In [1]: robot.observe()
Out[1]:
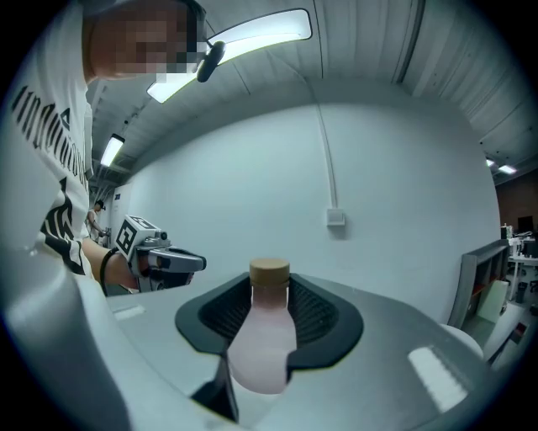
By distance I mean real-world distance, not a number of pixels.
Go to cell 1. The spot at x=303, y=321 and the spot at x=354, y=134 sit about 978 millimetres from each other.
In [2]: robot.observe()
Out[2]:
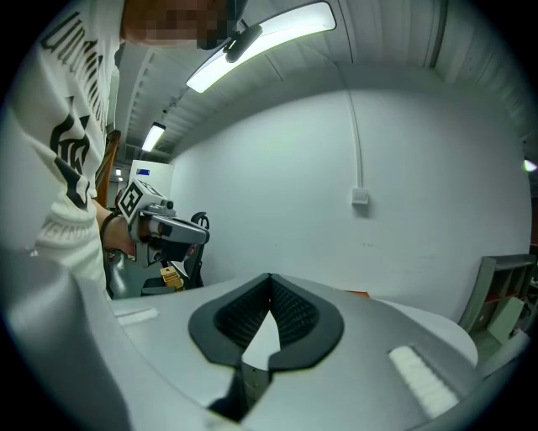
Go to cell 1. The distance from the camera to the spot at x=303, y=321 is 72 millimetres.
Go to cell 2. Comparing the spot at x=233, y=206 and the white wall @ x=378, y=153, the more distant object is the spot at x=233, y=206.
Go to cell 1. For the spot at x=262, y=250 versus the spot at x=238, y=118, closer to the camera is the spot at x=262, y=250.
